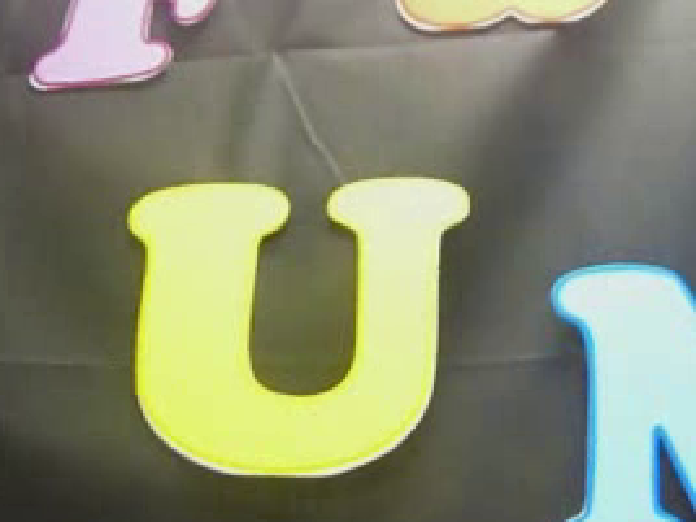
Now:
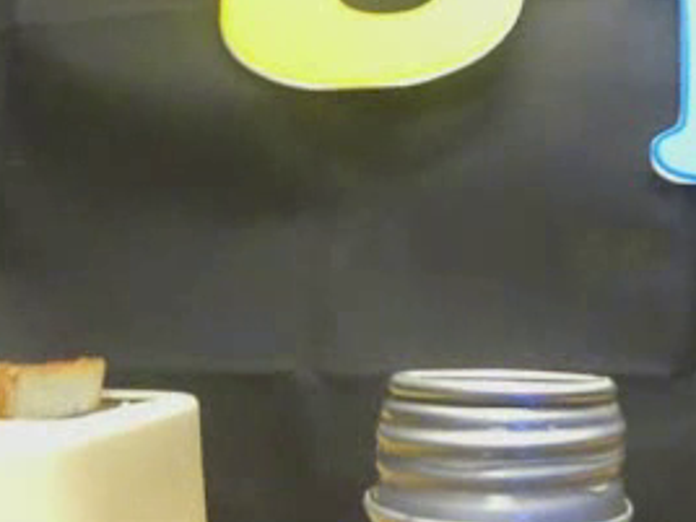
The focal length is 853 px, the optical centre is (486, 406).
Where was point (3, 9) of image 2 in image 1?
out of view
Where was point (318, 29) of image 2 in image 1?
[233, 409]
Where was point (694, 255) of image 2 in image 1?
out of view
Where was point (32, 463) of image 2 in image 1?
out of view
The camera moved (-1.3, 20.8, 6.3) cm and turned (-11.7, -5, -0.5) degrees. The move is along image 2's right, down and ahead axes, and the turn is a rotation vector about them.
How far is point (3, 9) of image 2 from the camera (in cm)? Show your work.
Match in image 1: out of view, so can't triangulate
Depth ≈ 64.5 cm
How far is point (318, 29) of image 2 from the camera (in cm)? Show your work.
Match in image 1: (233, 409)
Lens distortion: too large to triangulate
Depth ≈ 63.9 cm
